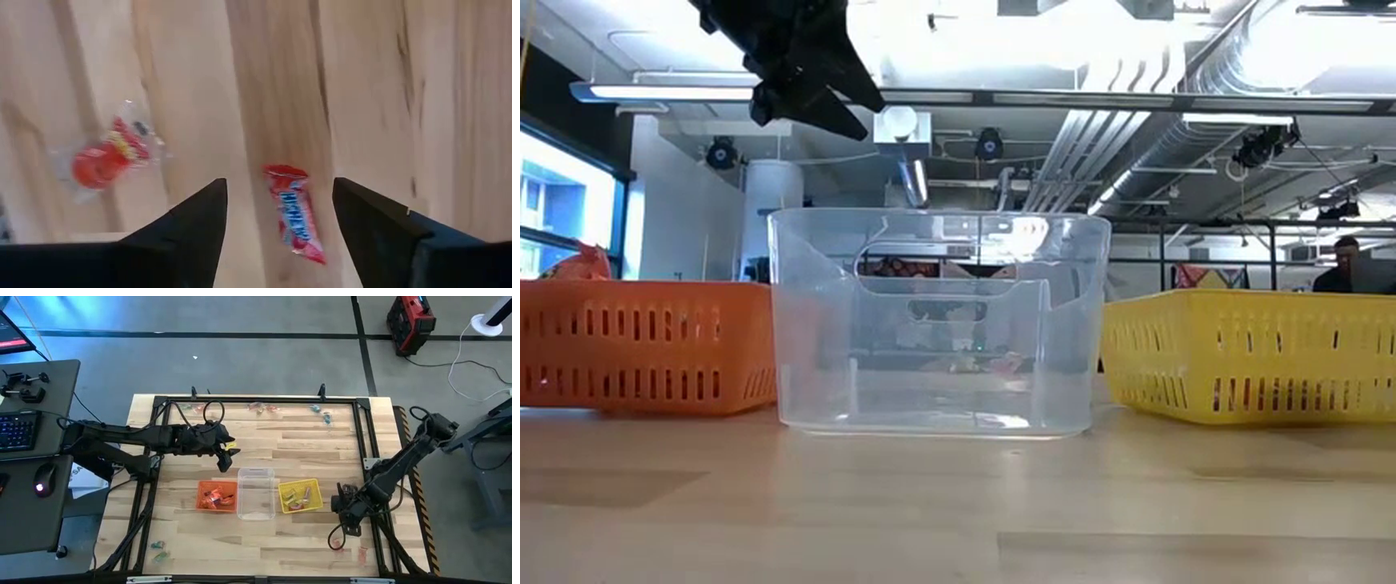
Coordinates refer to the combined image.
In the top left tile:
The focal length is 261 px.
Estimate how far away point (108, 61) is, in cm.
14.4
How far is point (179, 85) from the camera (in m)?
0.139
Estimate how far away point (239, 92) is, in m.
0.134
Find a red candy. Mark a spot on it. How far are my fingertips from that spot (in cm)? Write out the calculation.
Where the fingertips would meet: at (286, 189), depth ≈ 10.9 cm
Red candy: at (295, 212), depth ≈ 14.1 cm
Forward = object depth - fingertip depth = 14.1 - 10.9 = 3.2 cm
Right of the fingertips ≈ 0.8 cm
Down from the fingertips ≈ 1.8 cm
Total distance = sqrt(forward^2 + right^2 + down^2) = sqrt(3.2^2 + 0.8^2 + 1.8^2) = 3.8 cm
